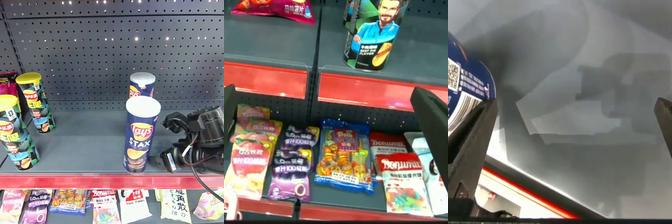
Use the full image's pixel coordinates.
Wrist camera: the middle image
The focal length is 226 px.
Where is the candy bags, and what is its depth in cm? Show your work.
Pixel: (343, 156)
Edge pixels: (318, 152), (371, 159)
Span in the image = √((371 - 318)² + (159 - 152)²) = 53 px
True span ≈ 15.7 cm
Distance = focal length · true span / span in the image = 226 · 15.7 / 53 = 66.9 cm
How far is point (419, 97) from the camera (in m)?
0.120
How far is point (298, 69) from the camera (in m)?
0.308
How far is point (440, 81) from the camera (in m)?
0.311
